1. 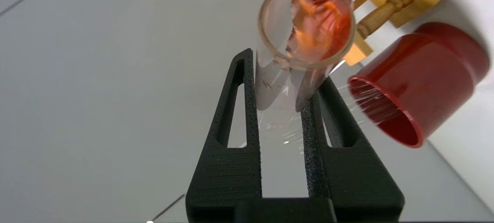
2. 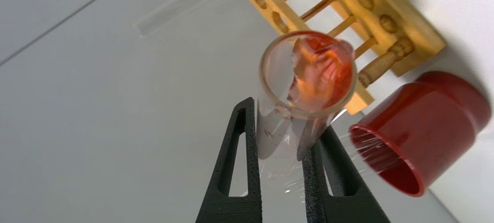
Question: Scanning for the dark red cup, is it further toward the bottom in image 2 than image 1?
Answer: yes

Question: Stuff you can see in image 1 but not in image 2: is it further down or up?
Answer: down

